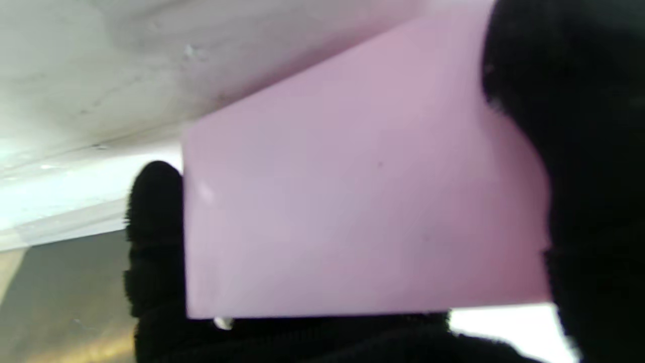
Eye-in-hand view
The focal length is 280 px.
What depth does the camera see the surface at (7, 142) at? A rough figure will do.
0.10 m
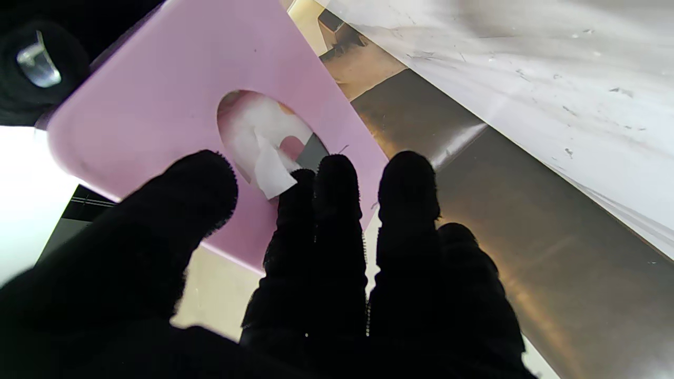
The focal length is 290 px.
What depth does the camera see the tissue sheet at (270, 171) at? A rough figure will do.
0.14 m
